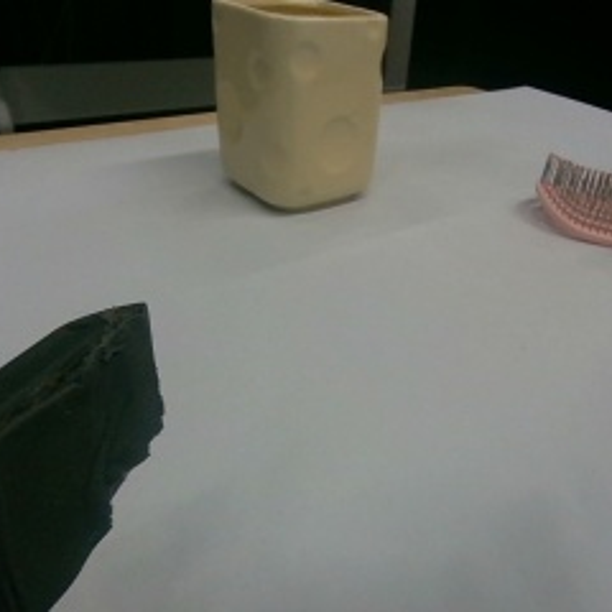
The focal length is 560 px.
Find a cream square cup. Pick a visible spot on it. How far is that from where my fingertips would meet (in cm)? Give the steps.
Where the fingertips would meet: pixel (424, 343), depth: about 11.4 cm
Cream square cup: pixel (299, 47), depth: about 28.5 cm
Ahead = object depth - fingertip depth = 28.5 - 11.4 = 17.1 cm
Right of the fingertips: about -5.0 cm
Down from the fingertips: about -14.2 cm
Straight-line distance = sqrt(ahead^2 + right^2 + down^2) = sqrt(17.1^2 + (-5.0)^2 + (-14.2)^2) = 22.8 cm
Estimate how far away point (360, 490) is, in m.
0.178
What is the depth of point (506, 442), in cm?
20.2
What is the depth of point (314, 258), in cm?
29.9
